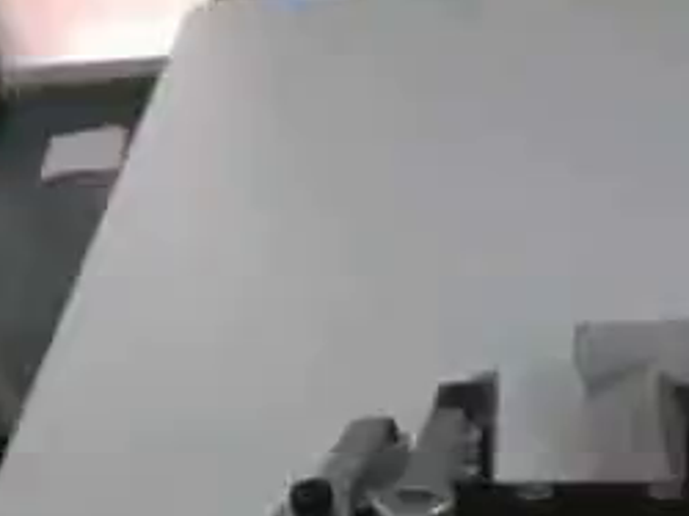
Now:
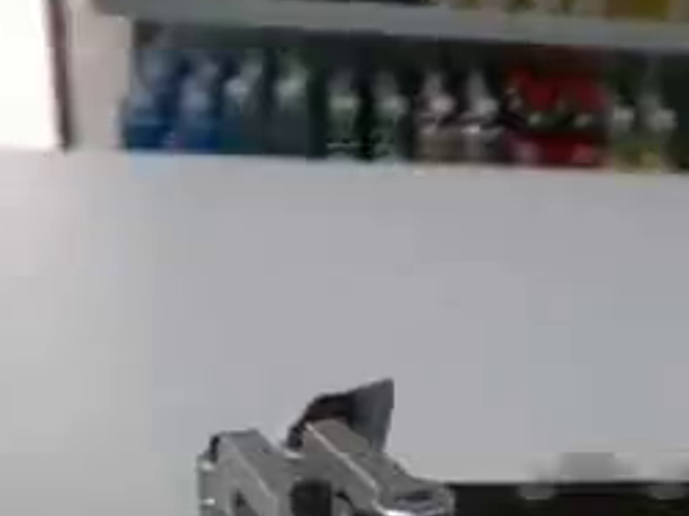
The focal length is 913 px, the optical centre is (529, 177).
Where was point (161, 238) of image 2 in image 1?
[453, 64]
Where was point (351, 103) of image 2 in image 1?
out of view
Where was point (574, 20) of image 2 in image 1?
out of view
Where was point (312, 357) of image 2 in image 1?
[649, 154]
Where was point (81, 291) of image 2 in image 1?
[411, 116]
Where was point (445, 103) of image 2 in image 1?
out of view
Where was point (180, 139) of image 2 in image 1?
out of view
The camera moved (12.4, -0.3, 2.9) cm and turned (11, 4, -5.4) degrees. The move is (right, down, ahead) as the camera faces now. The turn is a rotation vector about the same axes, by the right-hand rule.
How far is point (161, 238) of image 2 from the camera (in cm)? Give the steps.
Same point in image 1: (453, 64)
Lens distortion: small
With the camera's turn undone = (453, 64) rotated by (-11, -4, 5.4) degrees = (392, 230)
Parallax in x = 392 − 161 = 231 px
Pixels from centre = 392 − 529 = -137 px
Depth = (focal length × move right − pixels from centre × move ahead) / parallax = (913 × 12.4 − (-137) × 2.9) / 231 = (11321.2 − (-397.3)) / 231 = 11718.5 / 231 = 50.7 cm
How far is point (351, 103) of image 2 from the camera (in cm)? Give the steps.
Same point in image 1: out of view, so can't triangulate
Depth by eye ≈ 138.0 cm
